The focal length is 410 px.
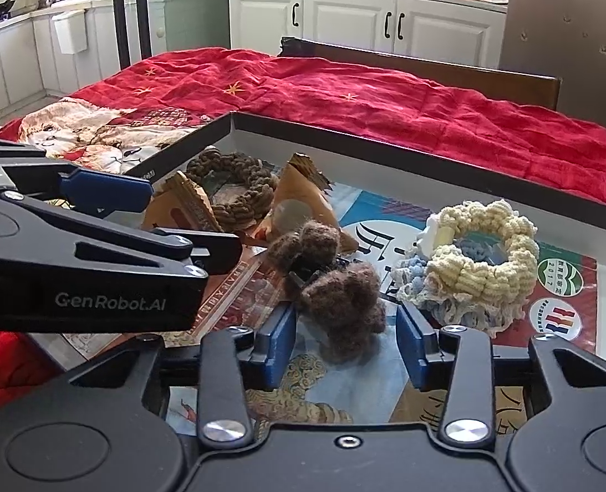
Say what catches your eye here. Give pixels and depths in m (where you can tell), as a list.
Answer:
- cream knitted ring (483,258)
- brown fuzzy hair clip (336,286): 0.152 m
- shallow black-rimmed tray (459,169): 0.234 m
- red-covered worktop (406,95): 0.411 m
- brown knitted ring (231,186)

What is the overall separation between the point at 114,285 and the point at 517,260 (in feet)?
0.514

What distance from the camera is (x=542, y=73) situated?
999 mm

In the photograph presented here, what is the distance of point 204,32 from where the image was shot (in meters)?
1.965

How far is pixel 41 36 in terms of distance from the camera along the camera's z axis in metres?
2.583

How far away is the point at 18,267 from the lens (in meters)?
0.077

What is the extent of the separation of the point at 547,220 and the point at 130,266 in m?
0.223

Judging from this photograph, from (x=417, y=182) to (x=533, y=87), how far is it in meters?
0.383

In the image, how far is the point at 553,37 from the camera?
0.921 metres

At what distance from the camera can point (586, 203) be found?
201 mm

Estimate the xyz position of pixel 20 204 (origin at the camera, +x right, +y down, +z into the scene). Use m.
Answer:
(-0.089, -0.010, 0.106)

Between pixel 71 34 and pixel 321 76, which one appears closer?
pixel 321 76

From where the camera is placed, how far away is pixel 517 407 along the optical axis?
0.144 meters

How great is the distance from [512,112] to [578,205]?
0.219 metres

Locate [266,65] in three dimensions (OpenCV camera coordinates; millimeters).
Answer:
(-51, -232, 498)

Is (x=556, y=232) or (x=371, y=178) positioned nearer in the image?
(x=556, y=232)

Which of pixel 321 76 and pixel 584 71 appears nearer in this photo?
pixel 321 76

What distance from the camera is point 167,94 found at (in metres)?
0.438
